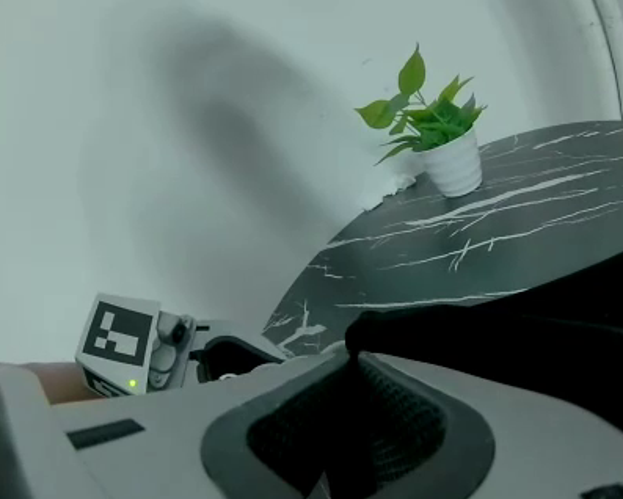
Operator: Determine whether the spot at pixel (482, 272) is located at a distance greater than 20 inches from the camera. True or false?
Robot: false
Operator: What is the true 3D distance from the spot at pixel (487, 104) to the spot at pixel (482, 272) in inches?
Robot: approx. 23.6 inches
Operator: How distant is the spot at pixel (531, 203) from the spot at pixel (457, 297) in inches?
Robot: approx. 6.7 inches
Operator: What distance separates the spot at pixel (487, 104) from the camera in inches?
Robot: approx. 19.0 inches
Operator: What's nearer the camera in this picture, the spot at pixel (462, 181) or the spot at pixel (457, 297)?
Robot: the spot at pixel (457, 297)
